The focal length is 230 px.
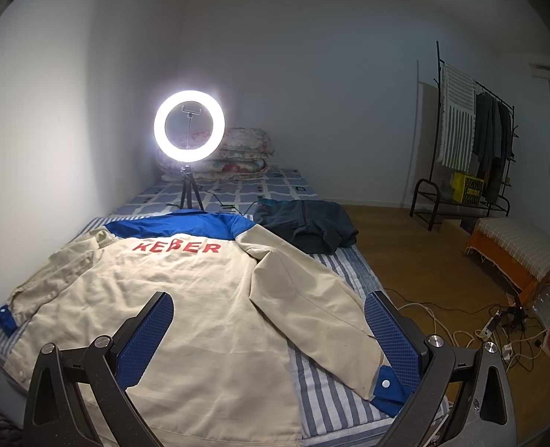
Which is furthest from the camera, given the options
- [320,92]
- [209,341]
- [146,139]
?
[320,92]

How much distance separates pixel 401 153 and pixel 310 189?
4.483ft

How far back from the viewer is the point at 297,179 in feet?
5.573

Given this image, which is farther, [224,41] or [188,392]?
[224,41]

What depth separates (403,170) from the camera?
215.4 centimetres

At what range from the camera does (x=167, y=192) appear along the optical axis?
1.258m

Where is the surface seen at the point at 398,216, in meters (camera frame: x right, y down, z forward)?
(1.251, -0.078, 2.059)

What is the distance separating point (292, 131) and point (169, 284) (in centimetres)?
180.3

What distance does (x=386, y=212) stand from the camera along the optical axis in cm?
213.1

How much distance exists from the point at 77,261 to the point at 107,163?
66.9 centimetres

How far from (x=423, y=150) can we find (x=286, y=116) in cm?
156.8

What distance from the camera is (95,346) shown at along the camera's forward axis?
0.188 ft

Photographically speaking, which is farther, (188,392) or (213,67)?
(213,67)

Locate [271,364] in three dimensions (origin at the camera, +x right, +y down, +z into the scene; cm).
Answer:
(-0.4, 24.4, 34.0)

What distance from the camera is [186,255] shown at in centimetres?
60.6

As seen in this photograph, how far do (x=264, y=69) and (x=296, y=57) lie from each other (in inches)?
12.40

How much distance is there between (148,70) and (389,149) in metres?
2.267

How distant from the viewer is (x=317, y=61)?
167.3cm

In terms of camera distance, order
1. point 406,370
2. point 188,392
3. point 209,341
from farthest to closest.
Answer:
point 209,341 > point 188,392 > point 406,370

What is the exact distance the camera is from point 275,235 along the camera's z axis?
0.690m

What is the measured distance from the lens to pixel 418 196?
6.899 feet

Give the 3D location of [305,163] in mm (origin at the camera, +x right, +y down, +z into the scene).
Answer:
(287, -566, 2074)
